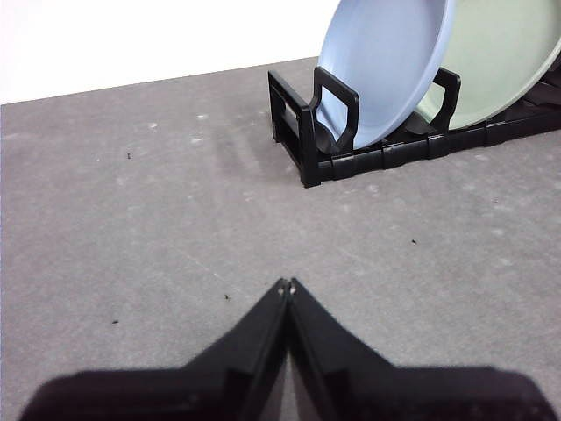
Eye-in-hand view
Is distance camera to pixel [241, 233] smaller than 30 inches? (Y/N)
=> Y.
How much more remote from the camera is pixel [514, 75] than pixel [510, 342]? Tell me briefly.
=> About 5.7 inches further away.
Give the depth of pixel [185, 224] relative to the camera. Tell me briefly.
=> Approximately 13.5 inches.
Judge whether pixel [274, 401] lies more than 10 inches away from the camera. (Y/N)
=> N.
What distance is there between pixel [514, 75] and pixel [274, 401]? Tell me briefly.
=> About 15.2 inches.
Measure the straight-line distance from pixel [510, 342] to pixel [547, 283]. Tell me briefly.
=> Close to 2.4 inches.
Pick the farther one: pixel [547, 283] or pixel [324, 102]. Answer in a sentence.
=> The farther one is pixel [324, 102].
